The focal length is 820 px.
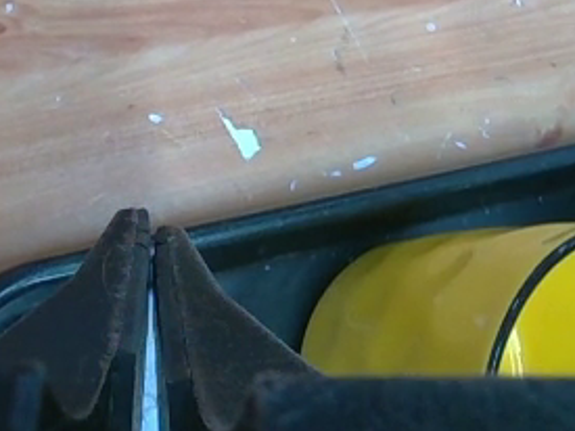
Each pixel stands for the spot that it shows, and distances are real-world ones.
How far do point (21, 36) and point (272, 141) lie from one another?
0.08 m

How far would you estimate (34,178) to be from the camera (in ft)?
0.70

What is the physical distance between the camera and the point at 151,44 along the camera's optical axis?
9.07 inches

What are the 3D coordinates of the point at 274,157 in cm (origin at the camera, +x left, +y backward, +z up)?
(0.4, -24.8, 1.8)

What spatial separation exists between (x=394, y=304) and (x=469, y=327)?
3.1 centimetres

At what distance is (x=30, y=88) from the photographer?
21.3 centimetres

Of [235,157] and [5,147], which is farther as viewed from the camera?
[235,157]

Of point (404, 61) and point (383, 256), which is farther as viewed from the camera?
point (404, 61)

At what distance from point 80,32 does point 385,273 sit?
10.6 centimetres

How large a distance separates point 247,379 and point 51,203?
0.487 ft

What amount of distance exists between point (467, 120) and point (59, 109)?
0.14 meters

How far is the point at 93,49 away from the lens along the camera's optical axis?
22.2 centimetres

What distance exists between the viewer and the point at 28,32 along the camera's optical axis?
213 millimetres

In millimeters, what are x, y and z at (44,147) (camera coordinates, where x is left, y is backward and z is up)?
(66, -214, 18)

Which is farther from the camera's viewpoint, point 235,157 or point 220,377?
point 235,157

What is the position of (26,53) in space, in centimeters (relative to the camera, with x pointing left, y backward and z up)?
(7.1, -21.3, 4.4)

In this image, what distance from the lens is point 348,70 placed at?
0.26 metres

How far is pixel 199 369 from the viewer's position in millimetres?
82

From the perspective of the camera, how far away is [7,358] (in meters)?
0.08

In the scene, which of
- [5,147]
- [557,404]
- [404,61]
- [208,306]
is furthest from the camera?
[404,61]

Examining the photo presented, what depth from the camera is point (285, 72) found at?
0.823 feet

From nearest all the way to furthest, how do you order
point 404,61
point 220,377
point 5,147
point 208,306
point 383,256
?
point 220,377 < point 208,306 < point 5,147 < point 383,256 < point 404,61

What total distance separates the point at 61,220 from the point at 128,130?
0.104 ft
